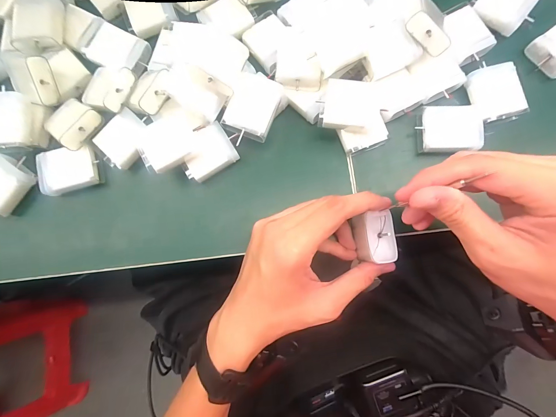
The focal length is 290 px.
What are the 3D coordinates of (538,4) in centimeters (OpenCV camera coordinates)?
(25.3, -19.9, 27.7)

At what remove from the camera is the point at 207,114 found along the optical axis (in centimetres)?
26.1

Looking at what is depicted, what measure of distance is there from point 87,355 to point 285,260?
114.0 centimetres

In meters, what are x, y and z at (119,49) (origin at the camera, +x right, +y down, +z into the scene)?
(-0.159, -0.160, 0.287)

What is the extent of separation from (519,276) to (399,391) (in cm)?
20.7

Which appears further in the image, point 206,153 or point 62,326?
point 62,326

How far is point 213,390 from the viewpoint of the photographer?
0.768 ft

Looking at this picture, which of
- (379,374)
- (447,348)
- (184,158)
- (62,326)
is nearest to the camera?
(184,158)

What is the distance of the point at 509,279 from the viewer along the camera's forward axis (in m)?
0.171

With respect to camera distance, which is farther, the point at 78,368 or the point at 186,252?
the point at 78,368

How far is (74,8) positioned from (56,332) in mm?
960

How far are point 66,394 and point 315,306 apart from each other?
116.7 cm

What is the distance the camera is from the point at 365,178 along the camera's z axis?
0.277 m

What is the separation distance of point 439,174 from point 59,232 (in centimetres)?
33.2

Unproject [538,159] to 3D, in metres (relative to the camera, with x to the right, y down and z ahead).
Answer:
(0.143, -0.027, 0.156)

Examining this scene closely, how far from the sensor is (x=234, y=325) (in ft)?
0.765

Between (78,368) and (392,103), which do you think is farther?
(78,368)

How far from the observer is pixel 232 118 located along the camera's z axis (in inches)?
10.00

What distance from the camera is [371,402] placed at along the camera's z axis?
0.308 metres

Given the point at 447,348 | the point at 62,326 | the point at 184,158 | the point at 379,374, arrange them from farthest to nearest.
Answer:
the point at 62,326, the point at 447,348, the point at 379,374, the point at 184,158

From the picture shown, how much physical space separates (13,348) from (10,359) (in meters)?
0.056

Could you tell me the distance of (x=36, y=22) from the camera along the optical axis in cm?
27.6

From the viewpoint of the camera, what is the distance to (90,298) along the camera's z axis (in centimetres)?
102.6
